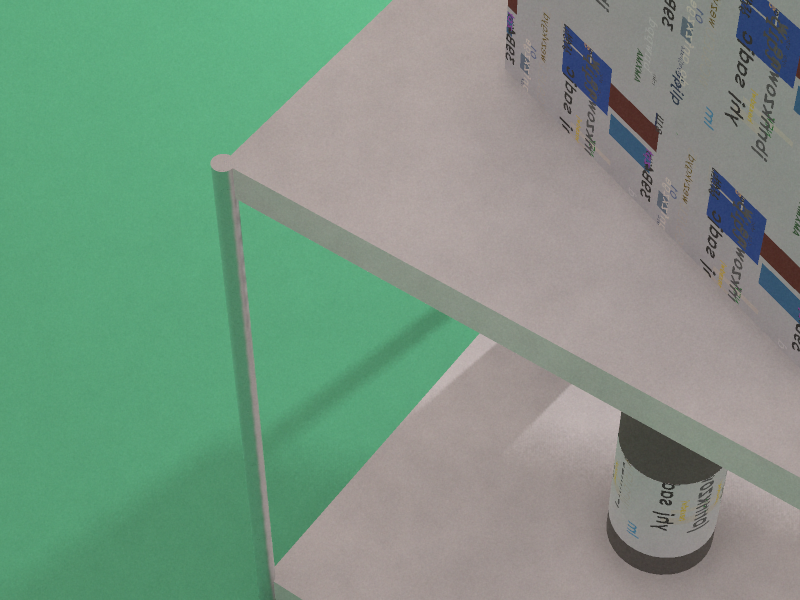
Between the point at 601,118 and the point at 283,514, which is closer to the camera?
the point at 601,118

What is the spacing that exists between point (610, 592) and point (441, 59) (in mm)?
300

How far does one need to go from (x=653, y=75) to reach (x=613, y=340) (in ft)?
0.292

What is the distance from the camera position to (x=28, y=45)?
1.211 meters

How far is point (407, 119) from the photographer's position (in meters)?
0.758

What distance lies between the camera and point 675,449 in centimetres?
89.2

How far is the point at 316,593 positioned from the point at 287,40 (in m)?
0.384

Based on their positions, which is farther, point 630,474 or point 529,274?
point 630,474

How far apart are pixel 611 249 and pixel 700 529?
262 millimetres

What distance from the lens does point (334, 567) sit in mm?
967

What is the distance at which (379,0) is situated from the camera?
48.57 inches

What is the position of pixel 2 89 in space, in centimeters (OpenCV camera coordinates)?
(-22.8, -12.1, 118.8)

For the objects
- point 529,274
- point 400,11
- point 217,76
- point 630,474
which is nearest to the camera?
point 529,274

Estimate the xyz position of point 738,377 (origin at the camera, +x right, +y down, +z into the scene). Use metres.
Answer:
(0.111, 0.026, 0.683)

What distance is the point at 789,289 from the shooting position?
668 mm

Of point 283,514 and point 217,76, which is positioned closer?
point 283,514

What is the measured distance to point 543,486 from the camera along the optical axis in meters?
0.995

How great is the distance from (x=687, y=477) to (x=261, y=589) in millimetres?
208

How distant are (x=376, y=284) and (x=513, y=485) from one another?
0.155m

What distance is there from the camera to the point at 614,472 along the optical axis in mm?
940

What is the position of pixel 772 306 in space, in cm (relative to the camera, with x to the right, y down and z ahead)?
(12.2, 0.2, 68.2)

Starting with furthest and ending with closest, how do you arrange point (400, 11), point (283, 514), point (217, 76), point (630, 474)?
point (217, 76), point (283, 514), point (630, 474), point (400, 11)

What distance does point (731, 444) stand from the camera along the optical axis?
669mm
